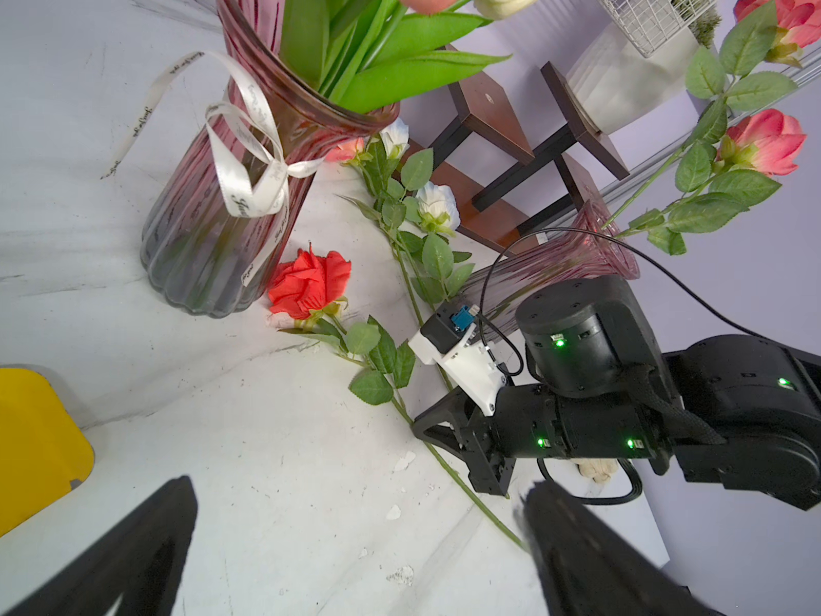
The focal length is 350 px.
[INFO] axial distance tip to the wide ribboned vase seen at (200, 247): 16.1 cm
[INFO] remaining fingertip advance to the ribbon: 9.3 cm
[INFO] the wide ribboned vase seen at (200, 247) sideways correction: 11.0 cm to the left
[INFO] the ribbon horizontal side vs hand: left
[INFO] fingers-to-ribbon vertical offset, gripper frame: 5.8 cm up
